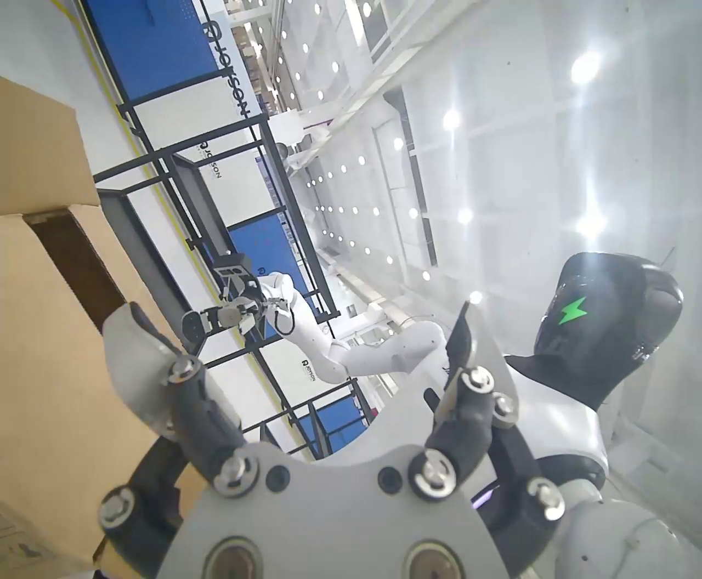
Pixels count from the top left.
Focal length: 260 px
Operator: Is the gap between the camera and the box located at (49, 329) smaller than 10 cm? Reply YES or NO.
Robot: NO
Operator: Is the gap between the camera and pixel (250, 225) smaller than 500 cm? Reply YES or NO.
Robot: YES
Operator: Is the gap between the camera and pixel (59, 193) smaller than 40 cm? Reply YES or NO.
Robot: YES
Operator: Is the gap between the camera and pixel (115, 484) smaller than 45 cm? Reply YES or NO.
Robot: YES
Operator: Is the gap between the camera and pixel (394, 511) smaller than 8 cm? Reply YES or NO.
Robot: YES
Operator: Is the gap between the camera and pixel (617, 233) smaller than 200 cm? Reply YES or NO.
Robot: NO
